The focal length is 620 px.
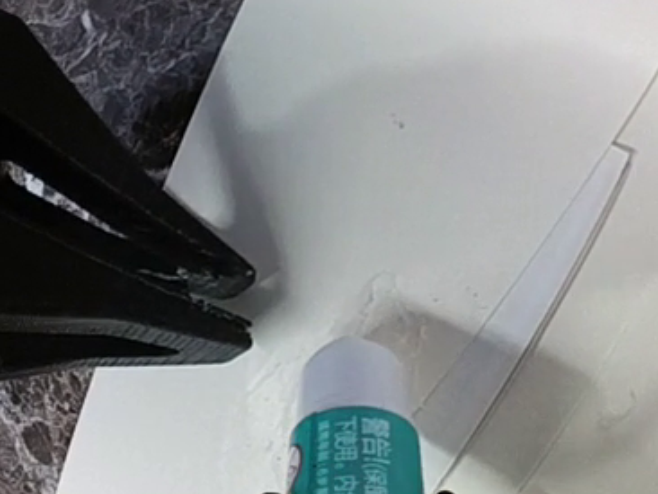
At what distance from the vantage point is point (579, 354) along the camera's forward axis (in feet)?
0.361

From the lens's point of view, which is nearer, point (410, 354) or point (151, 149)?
point (410, 354)

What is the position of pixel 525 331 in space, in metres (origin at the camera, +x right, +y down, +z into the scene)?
(0.038, 0.017, 0.115)

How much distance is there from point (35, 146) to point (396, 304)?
0.077m

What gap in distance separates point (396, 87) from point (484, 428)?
0.239ft

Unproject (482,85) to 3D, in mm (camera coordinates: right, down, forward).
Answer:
(30, -32, 117)

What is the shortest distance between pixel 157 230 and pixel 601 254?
0.085 meters

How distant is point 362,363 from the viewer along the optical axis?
0.345 ft

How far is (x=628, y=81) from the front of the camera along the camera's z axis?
0.104m

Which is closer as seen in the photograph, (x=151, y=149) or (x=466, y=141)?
(x=466, y=141)

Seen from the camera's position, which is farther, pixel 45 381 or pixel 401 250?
pixel 45 381

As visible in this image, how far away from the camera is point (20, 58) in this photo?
0.098 m

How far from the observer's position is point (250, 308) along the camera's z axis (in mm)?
143

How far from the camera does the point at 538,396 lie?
114mm

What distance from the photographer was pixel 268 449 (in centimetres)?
14.2

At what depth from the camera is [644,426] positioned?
0.105 m

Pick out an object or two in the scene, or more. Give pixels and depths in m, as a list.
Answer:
- glue stick (356, 466): 0.088 m
- envelope (479, 133): 0.118 m
